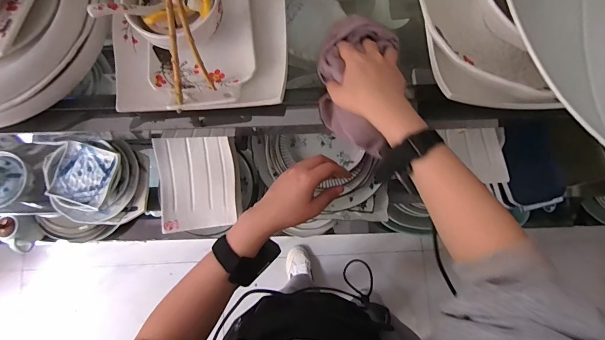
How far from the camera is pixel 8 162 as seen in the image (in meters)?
0.748

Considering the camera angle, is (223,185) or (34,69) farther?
(223,185)

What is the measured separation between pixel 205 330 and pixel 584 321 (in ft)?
1.237

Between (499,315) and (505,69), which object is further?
(505,69)

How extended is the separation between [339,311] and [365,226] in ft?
3.102

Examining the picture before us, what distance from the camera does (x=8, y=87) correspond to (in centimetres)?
39.5

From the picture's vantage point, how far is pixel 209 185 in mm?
660

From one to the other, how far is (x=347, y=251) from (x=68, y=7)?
1.230 metres

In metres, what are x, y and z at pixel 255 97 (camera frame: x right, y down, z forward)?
(-0.061, -0.095, 0.434)

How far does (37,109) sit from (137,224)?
977 mm

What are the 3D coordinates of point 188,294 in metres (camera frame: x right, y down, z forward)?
(-0.137, 0.148, 0.410)

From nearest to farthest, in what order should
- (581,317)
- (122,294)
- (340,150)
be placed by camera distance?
1. (581,317)
2. (340,150)
3. (122,294)

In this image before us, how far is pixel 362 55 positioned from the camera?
0.399m

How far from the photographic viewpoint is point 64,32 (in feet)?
1.322

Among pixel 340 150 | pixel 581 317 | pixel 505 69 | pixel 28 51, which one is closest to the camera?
pixel 581 317

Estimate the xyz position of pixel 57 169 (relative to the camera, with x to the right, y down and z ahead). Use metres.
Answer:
(-0.529, -0.002, 0.723)

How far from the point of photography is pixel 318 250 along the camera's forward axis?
140.1cm

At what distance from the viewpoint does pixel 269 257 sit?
469 mm

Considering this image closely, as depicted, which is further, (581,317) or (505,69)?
(505,69)

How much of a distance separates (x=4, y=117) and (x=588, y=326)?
0.634m

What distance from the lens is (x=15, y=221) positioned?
1179mm

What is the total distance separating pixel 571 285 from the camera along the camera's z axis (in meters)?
1.633

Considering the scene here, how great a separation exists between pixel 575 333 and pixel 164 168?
627mm
